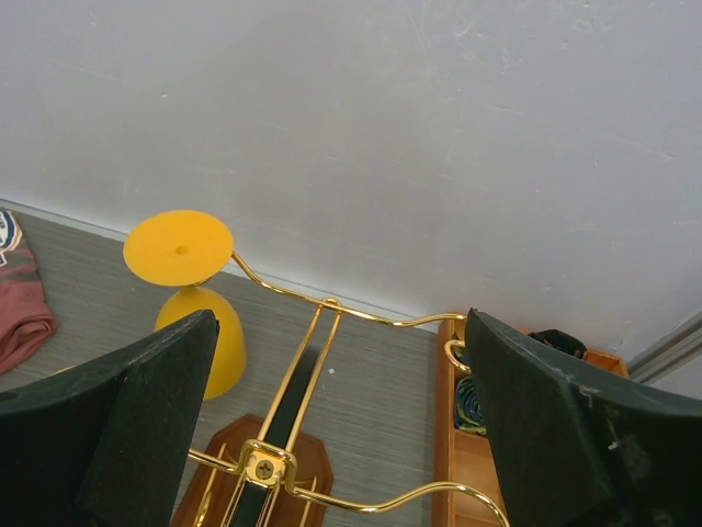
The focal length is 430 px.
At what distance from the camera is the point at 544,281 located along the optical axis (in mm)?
557

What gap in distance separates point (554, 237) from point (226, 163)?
1.315 feet

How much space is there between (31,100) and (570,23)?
0.580m

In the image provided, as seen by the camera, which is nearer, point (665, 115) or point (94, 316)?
point (665, 115)

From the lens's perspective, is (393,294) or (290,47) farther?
(393,294)

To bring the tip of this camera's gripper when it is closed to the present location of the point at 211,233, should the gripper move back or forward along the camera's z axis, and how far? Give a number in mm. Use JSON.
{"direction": "forward", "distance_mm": 176}

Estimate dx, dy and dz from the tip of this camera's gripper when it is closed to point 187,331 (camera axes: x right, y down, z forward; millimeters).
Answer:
(-43, 0, -26)

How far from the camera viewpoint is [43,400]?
0.233ft

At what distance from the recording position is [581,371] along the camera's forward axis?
0.295 feet

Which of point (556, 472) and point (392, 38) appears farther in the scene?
point (392, 38)

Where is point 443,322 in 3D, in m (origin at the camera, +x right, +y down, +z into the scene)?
(0.141, 0.077, 0.615)

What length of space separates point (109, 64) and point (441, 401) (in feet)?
1.761

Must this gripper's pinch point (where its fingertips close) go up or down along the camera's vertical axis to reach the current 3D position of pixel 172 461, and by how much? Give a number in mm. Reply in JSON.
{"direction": "down", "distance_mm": 34}

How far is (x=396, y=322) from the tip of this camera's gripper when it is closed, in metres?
0.484

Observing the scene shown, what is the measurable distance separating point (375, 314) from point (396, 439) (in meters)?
0.181

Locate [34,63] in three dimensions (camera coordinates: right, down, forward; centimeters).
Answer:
(-34.3, -22.6, 47.0)

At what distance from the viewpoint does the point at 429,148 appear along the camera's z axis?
45.6 cm

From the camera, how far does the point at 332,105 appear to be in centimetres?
44.3

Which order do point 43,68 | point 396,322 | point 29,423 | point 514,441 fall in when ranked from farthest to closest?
point 396,322, point 43,68, point 514,441, point 29,423

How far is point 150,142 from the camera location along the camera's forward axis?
51.8 cm

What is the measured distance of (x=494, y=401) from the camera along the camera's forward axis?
4.74 inches

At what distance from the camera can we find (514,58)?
0.377m

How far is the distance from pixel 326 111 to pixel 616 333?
498 millimetres

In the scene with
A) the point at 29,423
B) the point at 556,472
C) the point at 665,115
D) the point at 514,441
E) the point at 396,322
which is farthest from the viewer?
the point at 396,322

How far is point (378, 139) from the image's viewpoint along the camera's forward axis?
46.0cm

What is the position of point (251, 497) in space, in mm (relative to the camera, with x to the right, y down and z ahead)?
(-40, 99, 184)

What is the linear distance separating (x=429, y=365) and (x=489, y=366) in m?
0.482
